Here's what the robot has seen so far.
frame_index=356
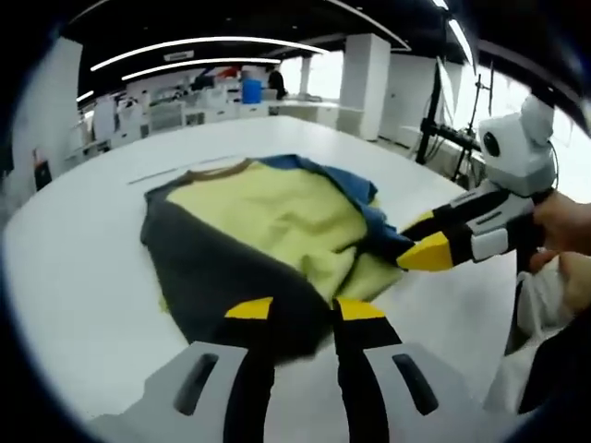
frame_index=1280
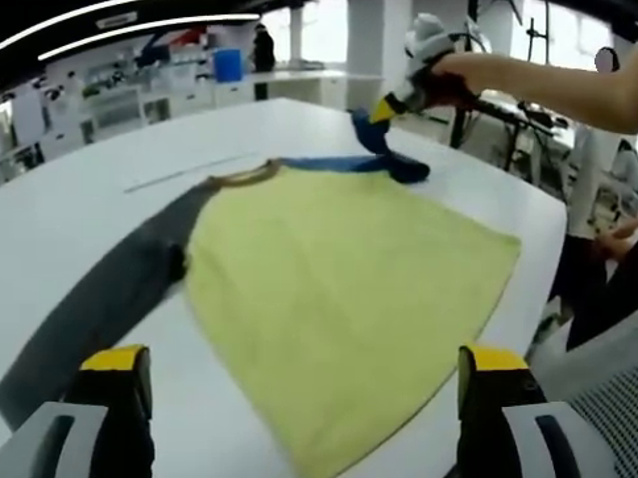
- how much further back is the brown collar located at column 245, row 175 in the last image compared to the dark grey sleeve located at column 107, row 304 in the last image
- Depth difference is 0.231 meters.
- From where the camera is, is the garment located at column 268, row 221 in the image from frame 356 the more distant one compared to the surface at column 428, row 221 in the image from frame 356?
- yep
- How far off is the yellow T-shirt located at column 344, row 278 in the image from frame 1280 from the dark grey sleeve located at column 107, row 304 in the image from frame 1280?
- My estimate is 0.246 meters.
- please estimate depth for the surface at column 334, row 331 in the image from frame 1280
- 0.223 meters from the camera.
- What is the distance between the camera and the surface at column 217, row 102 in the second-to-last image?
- I'd estimate 1.817 meters.
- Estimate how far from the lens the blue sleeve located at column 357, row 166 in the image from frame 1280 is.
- Depth: 0.485 meters.
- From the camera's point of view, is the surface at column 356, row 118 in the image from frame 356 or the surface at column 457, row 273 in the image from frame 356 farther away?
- Looks like the surface at column 356, row 118 in the image from frame 356.
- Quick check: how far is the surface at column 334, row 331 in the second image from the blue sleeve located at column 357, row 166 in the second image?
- Somewhere around 0.338 meters.
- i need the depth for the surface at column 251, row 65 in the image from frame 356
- It's roughly 4.720 meters from the lens.
